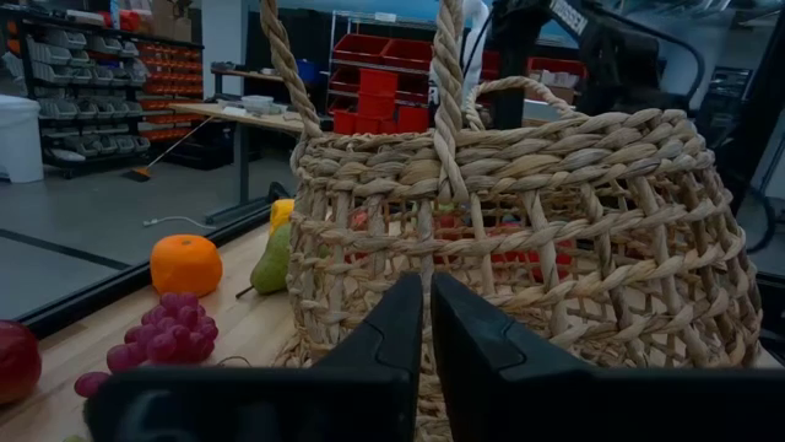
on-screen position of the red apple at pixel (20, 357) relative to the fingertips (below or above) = below
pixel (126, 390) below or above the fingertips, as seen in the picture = below
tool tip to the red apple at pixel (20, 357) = 0.337 meters
